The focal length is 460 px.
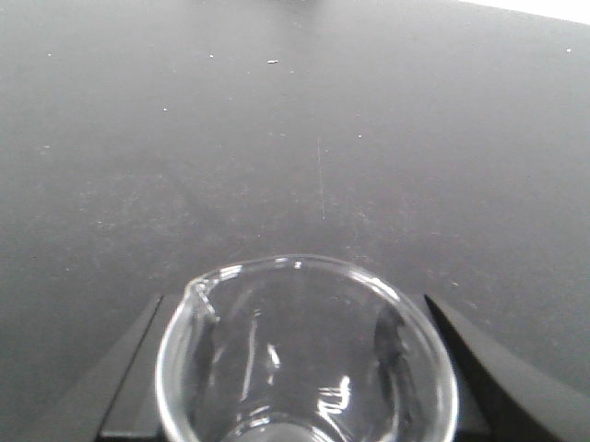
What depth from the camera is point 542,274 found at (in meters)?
0.201

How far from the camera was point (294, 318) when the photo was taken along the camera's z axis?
0.118 metres

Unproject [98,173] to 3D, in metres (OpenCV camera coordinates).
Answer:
(-0.098, -0.017, 0.231)

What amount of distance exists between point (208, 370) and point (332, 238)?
0.358 ft

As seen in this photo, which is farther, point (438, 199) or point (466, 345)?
point (438, 199)

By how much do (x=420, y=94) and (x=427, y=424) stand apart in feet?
0.956

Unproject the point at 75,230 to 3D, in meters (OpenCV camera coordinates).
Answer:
(-0.094, 0.010, 0.198)

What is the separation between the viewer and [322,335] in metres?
0.117

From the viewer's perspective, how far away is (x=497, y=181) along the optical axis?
0.257 meters

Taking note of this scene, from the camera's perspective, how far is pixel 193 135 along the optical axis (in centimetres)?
26.5

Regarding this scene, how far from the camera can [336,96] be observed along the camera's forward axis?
32.0 cm

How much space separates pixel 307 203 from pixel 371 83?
6.32 inches

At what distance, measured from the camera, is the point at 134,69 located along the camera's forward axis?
32.6 cm

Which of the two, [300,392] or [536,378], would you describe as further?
[300,392]

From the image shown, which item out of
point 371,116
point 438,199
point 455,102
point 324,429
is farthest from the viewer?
point 455,102

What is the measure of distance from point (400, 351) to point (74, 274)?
0.134 m

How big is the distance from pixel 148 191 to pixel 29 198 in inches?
2.08

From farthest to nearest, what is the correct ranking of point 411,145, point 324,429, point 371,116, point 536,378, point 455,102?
point 455,102 > point 371,116 > point 411,145 > point 324,429 > point 536,378

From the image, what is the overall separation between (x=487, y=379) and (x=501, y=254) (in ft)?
0.473

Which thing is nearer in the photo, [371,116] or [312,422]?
[312,422]

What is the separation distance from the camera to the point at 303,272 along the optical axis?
4.64 inches

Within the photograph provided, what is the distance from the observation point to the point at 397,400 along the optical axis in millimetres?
97

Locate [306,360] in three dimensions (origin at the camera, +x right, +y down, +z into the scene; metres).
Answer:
(0.003, 0.041, 0.120)
